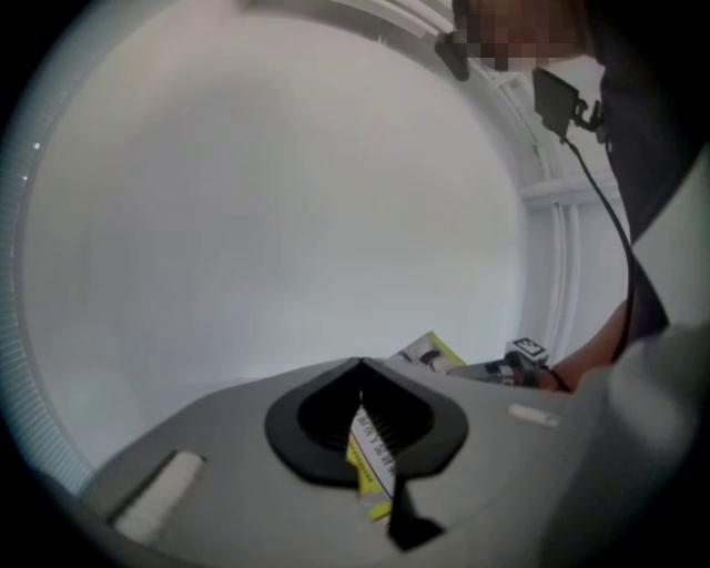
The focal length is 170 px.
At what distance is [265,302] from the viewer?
42.7 centimetres

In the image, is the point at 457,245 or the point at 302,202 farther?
the point at 457,245

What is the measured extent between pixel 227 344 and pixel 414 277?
2.085 ft

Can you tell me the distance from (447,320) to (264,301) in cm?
69.5

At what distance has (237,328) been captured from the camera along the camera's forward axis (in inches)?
15.64

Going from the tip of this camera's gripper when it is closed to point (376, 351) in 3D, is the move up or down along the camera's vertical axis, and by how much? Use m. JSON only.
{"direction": "down", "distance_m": 0.195}

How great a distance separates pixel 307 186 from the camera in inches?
17.57

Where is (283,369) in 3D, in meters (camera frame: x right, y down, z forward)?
(-0.219, 0.270, 0.456)

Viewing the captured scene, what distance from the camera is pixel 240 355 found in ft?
1.314

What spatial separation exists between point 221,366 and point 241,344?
108 mm

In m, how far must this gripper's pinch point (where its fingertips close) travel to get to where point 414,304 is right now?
0.538

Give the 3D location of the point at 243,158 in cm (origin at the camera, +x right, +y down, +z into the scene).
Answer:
(-32.7, -36.4, 37.0)

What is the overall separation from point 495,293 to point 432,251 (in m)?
0.469

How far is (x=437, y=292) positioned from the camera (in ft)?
2.037

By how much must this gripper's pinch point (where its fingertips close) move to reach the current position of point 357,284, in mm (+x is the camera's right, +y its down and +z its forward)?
(0, -45, 421)

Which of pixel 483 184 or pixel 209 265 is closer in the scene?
pixel 209 265

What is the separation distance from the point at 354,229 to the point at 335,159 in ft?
0.791

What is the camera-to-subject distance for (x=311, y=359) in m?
0.489

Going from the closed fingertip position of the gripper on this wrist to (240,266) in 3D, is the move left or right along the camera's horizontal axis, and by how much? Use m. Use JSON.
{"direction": "left", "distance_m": 0.316}

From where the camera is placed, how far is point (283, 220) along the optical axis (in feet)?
1.423

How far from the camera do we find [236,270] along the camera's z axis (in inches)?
15.51

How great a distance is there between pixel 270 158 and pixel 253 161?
0.164 ft

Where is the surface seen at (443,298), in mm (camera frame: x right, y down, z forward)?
(357, 69, 632)

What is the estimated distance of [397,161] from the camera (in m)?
0.520
